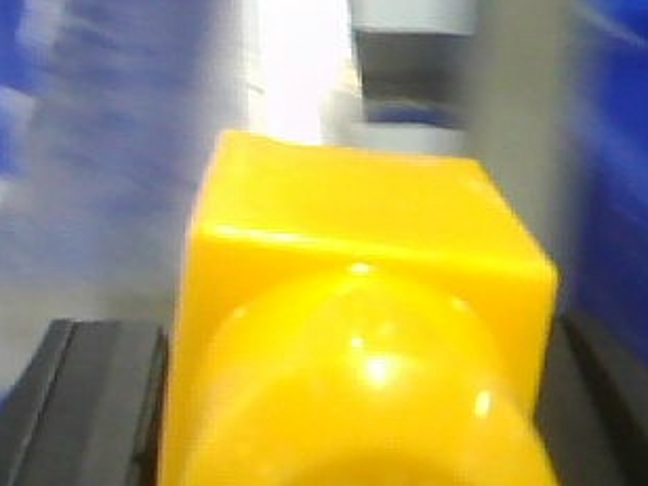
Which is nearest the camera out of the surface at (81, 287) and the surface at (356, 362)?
surface at (356, 362)
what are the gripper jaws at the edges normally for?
They're for grasping and holding objects.
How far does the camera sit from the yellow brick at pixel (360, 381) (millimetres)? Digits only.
80
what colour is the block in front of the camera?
The block is yellow.
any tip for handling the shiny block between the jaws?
grip its flat sides firmly
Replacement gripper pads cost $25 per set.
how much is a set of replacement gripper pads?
$25 per set
